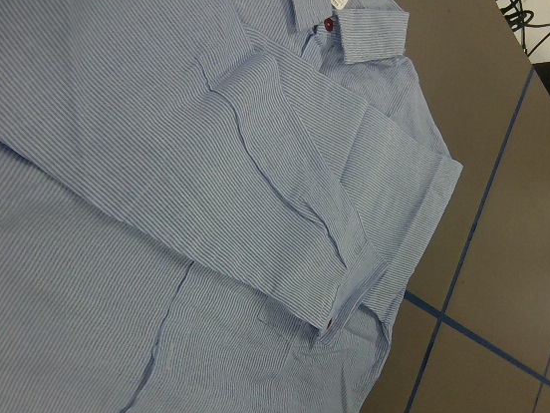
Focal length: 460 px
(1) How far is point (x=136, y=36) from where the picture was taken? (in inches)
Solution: 12.6 in.
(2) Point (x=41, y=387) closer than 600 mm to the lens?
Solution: Yes.
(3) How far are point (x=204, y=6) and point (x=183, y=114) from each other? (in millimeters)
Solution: 85 mm.
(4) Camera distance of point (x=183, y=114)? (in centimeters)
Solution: 34.3 cm.
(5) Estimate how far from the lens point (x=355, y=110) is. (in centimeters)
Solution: 46.4 cm.
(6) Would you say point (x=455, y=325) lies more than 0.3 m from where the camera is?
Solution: Yes.
